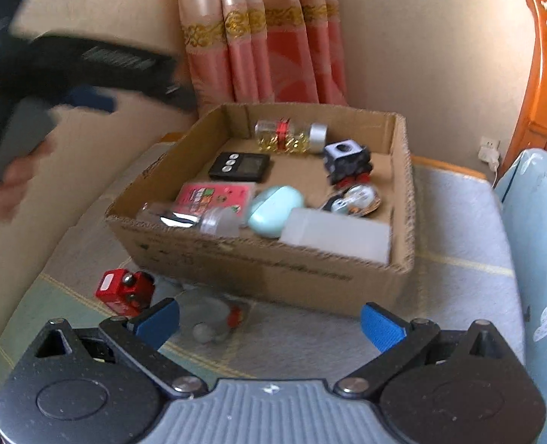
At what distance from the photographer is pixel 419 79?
81.0 centimetres

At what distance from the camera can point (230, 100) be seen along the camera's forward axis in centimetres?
52.2

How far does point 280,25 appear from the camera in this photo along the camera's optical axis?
53.4cm

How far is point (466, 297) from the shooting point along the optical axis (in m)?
0.212

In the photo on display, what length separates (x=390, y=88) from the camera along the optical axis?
877mm

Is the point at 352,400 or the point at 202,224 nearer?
the point at 352,400

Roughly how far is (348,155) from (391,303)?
0.153 meters

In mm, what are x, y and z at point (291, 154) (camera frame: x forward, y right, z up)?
(370, 24, 90)

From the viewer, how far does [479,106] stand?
0.771 meters

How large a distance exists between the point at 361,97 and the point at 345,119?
0.723 metres

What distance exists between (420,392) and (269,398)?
33 mm

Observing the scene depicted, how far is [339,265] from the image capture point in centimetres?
16.8

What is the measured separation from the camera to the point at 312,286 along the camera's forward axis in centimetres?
19.2

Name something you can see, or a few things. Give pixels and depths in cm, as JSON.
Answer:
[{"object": "cardboard box", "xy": [281, 269], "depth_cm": 18.9}, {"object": "mint case", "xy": [276, 211], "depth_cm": 25.5}, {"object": "red toy", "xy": [126, 291], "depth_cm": 20.1}, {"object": "black timer", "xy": [240, 166], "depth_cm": 34.2}]

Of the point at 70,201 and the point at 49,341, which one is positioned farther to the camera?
the point at 70,201

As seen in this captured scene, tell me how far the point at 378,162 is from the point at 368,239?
0.183 m

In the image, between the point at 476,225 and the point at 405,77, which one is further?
the point at 405,77

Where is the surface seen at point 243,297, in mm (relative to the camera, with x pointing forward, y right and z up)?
(238, -26, -65)
